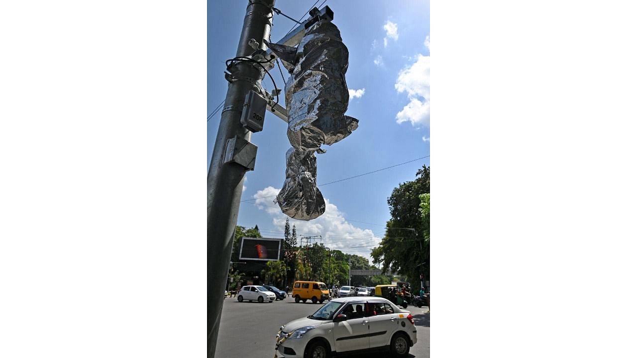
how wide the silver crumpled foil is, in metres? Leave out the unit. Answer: 0.46
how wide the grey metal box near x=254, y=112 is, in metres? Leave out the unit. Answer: 0.18
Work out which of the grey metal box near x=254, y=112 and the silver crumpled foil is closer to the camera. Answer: silver crumpled foil
